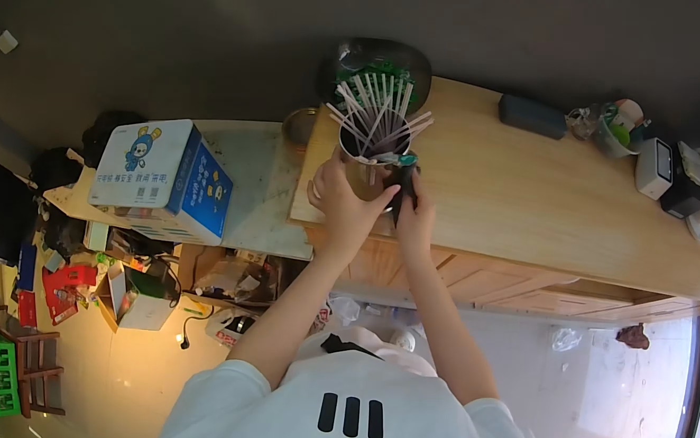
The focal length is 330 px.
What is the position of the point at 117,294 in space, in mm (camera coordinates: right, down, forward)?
(-1092, 329, 1202)

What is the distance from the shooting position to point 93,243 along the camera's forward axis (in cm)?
127.4

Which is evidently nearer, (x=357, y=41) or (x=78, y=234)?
(x=357, y=41)

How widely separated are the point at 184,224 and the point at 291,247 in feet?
0.946

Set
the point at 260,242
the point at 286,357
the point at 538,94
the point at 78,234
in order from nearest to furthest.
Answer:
the point at 286,357 < the point at 538,94 < the point at 260,242 < the point at 78,234

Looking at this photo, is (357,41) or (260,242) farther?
(260,242)

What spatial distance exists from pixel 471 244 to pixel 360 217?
0.234 m

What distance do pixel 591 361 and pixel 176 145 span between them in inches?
86.63

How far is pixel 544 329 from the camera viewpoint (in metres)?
1.446

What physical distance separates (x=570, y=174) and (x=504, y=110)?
20.1 cm

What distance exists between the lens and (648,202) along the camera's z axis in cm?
58.2

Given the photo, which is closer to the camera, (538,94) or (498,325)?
(538,94)

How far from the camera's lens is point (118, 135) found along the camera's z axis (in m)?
0.626

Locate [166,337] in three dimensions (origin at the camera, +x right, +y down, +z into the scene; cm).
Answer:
(-98.9, 61.5, 144.8)

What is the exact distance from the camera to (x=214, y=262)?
1401 mm

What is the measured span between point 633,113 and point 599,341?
62.24 inches

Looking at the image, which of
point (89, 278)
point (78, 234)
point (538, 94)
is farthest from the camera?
point (89, 278)

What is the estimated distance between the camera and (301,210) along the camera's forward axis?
565 mm

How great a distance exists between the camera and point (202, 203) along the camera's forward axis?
707 mm

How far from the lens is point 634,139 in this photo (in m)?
0.565

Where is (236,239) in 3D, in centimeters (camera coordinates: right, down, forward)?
(-30.5, 5.3, 83.8)

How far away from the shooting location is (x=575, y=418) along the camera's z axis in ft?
4.190

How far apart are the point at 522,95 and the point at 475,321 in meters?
1.295
